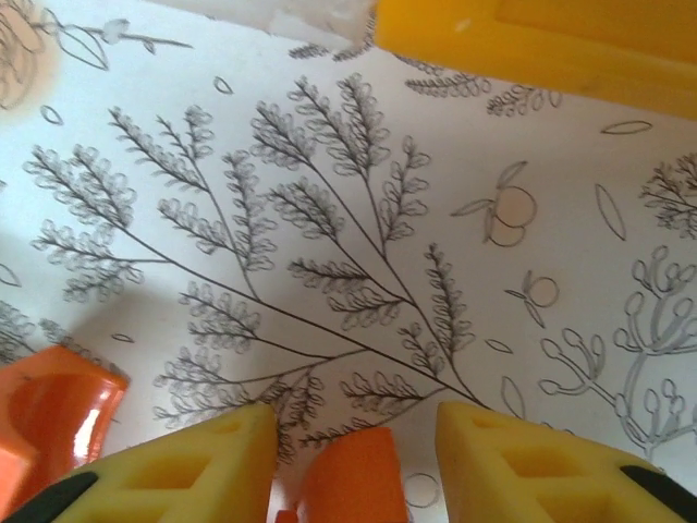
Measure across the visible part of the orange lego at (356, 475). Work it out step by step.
True size: about 2.2 cm
Opposite edges: (306, 475), (401, 475)
Size in pixels = 401 - 306 = 95 px
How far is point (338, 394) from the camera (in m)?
0.098
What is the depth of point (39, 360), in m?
0.088
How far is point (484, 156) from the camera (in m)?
0.093
